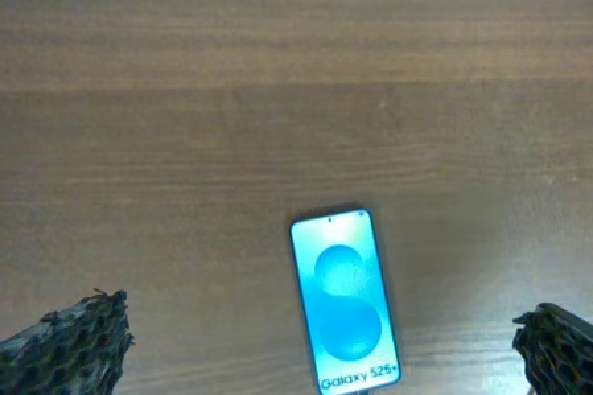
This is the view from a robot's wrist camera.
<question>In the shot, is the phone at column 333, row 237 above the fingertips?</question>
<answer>yes</answer>
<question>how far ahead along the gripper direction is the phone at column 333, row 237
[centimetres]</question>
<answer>24.8</answer>
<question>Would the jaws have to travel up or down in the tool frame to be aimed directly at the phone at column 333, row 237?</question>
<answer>down</answer>
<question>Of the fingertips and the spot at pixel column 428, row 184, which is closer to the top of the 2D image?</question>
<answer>the spot at pixel column 428, row 184</answer>
